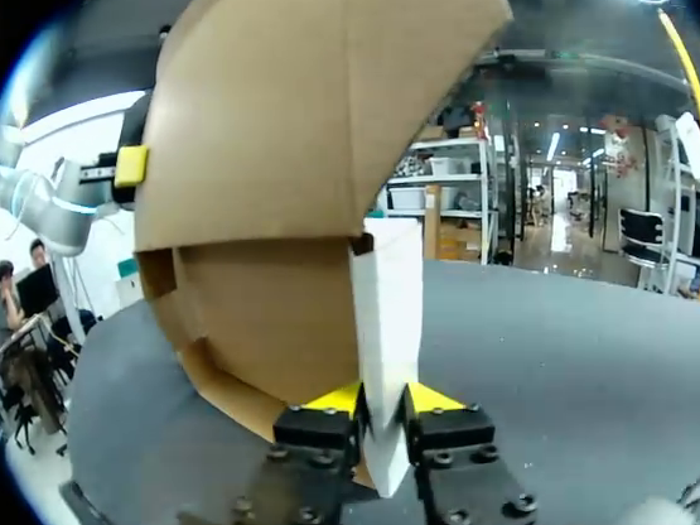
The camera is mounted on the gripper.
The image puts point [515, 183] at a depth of 2.13 m.
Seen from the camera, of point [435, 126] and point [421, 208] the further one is point [421, 208].
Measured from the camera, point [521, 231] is 2.80 m away.
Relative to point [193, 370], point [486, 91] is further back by 2.30 m.
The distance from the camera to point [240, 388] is 0.20 m.
